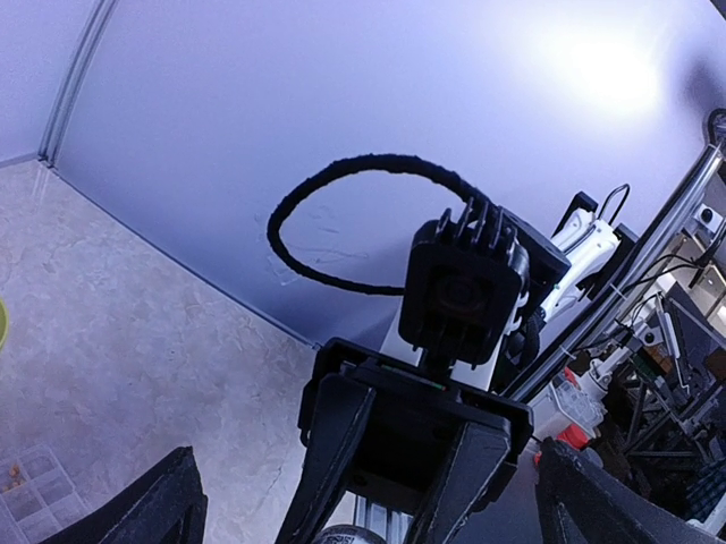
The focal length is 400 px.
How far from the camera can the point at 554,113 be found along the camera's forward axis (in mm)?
535

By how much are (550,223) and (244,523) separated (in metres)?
0.593

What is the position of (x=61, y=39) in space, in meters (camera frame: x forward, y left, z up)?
(0.445, 0.497, 0.384)

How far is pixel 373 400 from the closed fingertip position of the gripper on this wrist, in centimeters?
5.1

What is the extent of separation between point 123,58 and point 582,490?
775mm

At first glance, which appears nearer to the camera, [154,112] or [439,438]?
[439,438]

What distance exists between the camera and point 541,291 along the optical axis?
9.11 inches

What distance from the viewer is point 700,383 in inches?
100.75

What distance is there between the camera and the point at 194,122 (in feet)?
1.884

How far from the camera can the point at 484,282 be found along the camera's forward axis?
4.41 inches

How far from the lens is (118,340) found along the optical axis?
1.289 ft

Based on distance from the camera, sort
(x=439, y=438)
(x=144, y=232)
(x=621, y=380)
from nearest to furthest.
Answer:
(x=439, y=438) < (x=144, y=232) < (x=621, y=380)

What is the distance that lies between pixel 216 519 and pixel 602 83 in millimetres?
760

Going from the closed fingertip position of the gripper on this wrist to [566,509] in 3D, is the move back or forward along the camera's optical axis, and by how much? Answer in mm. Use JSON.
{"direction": "back", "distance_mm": 17}

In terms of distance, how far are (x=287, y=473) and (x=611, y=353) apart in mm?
1188

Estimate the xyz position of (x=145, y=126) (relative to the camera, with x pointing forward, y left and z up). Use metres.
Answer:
(0.578, 0.369, 0.247)

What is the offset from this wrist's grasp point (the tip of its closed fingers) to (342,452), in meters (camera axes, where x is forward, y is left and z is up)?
(0.031, 0.009, -0.010)

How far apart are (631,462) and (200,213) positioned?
372.2 centimetres

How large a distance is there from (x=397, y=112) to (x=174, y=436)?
1.666 ft

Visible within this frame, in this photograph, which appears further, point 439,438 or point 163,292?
point 163,292

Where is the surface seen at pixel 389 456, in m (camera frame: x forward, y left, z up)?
(0.160, -0.011, -0.079)

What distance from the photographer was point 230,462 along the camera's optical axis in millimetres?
363

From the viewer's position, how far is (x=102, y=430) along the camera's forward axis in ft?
0.979

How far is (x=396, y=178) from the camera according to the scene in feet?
1.948

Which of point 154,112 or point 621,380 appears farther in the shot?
point 621,380

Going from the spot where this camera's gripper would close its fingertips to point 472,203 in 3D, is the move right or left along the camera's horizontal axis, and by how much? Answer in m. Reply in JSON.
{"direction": "right", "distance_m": 0.032}

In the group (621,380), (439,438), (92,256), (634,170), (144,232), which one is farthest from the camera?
(621,380)
